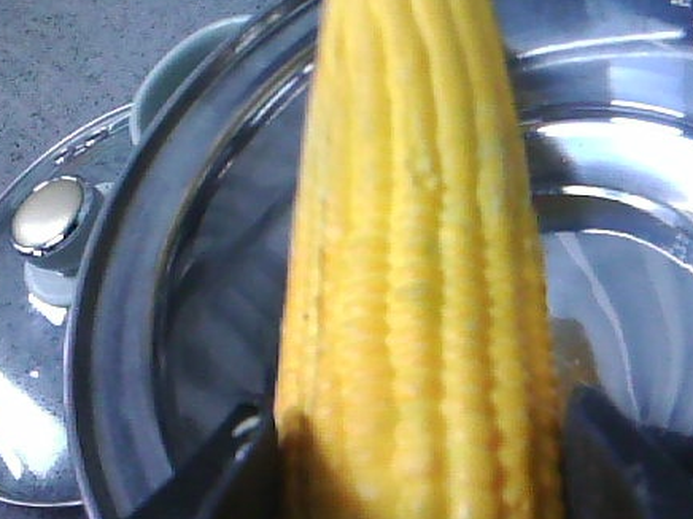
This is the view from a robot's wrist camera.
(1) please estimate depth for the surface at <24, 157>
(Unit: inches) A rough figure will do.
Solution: 19 in
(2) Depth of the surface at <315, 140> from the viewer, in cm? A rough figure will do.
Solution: 14 cm
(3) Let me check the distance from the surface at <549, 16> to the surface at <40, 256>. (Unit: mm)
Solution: 233 mm
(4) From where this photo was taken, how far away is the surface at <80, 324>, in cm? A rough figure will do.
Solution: 21 cm
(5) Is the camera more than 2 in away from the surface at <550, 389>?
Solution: Yes
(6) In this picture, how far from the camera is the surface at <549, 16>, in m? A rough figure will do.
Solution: 0.25 m
